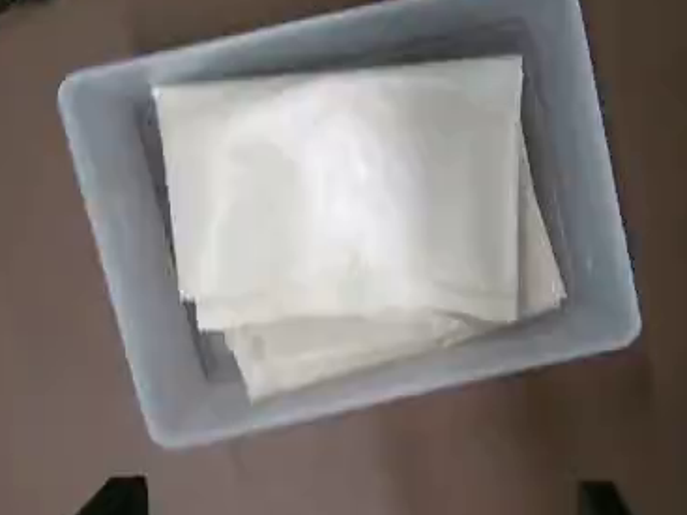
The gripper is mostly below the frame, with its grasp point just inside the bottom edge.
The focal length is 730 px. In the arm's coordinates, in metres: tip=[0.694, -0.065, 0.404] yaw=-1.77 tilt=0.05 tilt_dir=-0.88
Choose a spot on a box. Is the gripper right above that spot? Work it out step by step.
Box: at (525, 12)
Where the gripper would land: (385, 282)
Gap right in the image ≈ 0.101 m
Gap up in the image ≈ 0.195 m
Image right, in the arm's axes = (cos(yaw), sin(yaw)) = (cos(-1.77), sin(-1.77)) = (-0.198, -0.980)
Image up, in the arm's axes = (-sin(yaw), cos(yaw)) = (0.980, -0.198)
Move = gap right × image right + gap up × image up = 0.101 × (-0.198, -0.980) + 0.195 × (0.980, -0.198) = (0.171, -0.138) m
New position = tip + move = (0.694, -0.065) + (0.171, -0.138) = (0.865, -0.203) m
Distance to move = √(0.171² + (-0.138)²) = 0.220 m
Lined up (within 0.02 m)? 0.220 ≥ 0.02, so no
